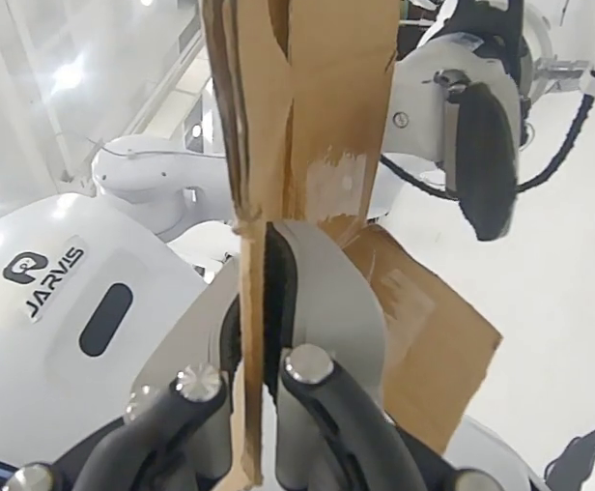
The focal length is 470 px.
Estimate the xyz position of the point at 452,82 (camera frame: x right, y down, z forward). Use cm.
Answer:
(7.1, -7.3, 21.8)

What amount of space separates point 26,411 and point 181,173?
13.26 inches

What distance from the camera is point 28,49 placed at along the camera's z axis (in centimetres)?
490.5

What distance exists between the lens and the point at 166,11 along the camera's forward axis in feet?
21.517

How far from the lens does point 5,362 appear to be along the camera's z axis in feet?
1.032

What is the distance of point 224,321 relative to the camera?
100 millimetres

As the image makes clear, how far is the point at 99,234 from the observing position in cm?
40.1

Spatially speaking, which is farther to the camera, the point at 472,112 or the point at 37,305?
the point at 37,305

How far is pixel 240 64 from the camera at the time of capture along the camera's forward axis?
88 mm

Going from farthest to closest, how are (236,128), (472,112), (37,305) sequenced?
1. (37,305)
2. (472,112)
3. (236,128)

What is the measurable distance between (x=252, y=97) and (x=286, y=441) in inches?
2.65

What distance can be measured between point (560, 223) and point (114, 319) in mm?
2068

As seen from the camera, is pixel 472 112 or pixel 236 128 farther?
pixel 472 112

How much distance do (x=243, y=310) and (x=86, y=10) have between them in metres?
6.648

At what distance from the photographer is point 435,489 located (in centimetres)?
7.4

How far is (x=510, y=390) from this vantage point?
1.940 meters

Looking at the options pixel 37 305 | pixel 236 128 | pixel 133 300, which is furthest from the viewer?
pixel 133 300

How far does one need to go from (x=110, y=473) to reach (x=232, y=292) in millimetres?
49

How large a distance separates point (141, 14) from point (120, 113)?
1363 millimetres

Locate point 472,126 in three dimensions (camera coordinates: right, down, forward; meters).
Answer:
(0.079, -0.053, 0.216)

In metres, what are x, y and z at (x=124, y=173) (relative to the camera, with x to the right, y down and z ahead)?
(-0.203, -0.088, 0.550)

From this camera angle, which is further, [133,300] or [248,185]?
[133,300]

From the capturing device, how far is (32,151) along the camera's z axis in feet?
17.488
